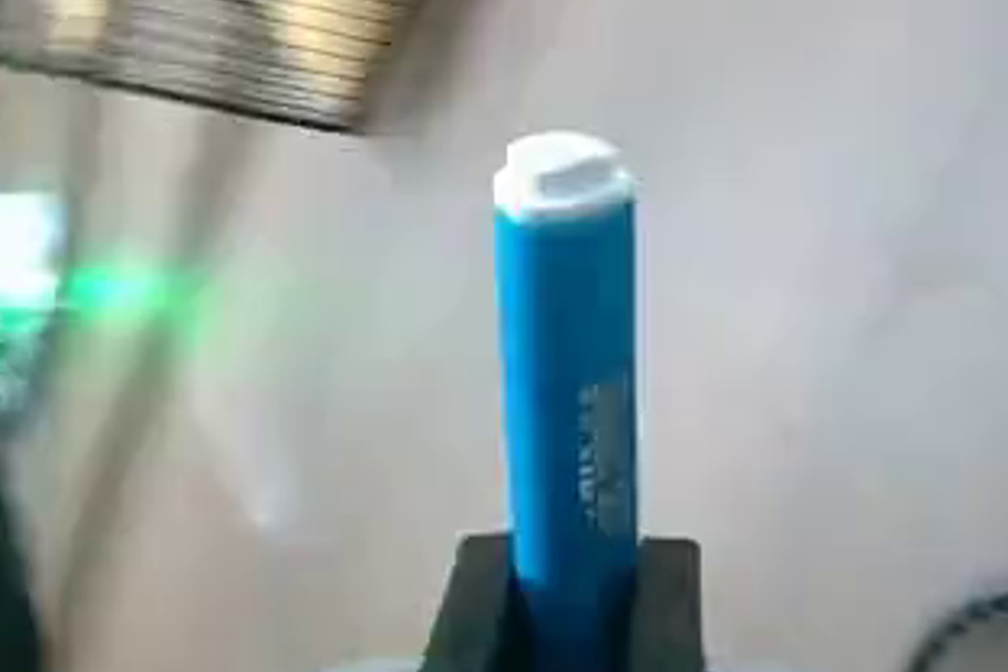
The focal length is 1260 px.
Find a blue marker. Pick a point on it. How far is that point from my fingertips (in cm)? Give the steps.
Where the fingertips would meet: at (585, 595), depth ≈ 15.6 cm
Blue marker: at (560, 192), depth ≈ 12.8 cm
Ahead = object depth − fingertip depth = 12.8 − 15.6 = -2.8 cm
Right of the fingertips ≈ -0.1 cm
Down from the fingertips ≈ -5.1 cm
Total distance = √(ahead² + right² + down²) = √((-2.8)² + (-0.1)² + (-5.1)²) = 5.8 cm
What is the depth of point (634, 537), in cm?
13.7
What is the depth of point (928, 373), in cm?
39.6
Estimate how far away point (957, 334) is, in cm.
39.0
